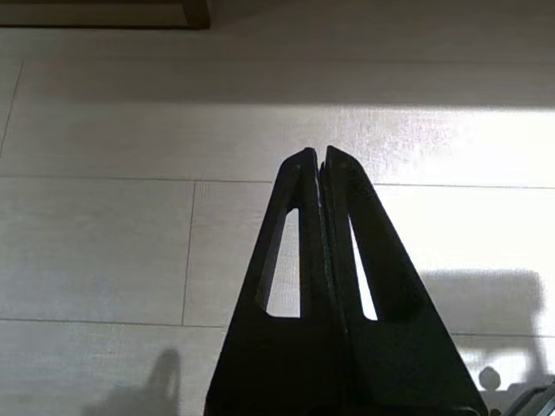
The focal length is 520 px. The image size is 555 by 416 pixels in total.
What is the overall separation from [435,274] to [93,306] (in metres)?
0.444

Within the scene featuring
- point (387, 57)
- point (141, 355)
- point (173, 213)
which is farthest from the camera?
point (387, 57)

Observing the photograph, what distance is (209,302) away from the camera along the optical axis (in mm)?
674

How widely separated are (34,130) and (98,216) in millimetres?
171

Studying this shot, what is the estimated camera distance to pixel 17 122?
0.756m

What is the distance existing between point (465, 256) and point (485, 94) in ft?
0.801

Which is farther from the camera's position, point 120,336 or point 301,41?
point 301,41

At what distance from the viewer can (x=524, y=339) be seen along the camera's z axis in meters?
0.652

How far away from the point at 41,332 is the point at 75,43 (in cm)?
43.4

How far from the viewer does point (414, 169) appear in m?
0.719

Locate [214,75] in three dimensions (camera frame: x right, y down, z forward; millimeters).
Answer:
(-94, -200, 770)

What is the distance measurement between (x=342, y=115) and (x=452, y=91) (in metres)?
0.166

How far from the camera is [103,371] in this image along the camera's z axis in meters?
0.652

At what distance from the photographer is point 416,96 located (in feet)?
2.462

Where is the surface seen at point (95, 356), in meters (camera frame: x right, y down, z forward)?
(-0.229, 0.187, 0.658)

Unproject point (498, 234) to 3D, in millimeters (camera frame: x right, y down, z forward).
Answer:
(292, 34, 691)

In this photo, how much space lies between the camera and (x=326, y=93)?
0.756m

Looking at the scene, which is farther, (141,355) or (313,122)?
(313,122)

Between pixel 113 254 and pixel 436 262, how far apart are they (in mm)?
427

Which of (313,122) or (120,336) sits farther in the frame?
(313,122)

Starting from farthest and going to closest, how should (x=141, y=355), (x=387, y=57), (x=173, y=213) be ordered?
(x=387, y=57)
(x=173, y=213)
(x=141, y=355)

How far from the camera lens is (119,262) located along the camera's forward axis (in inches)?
27.26

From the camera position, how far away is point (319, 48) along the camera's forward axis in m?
0.777
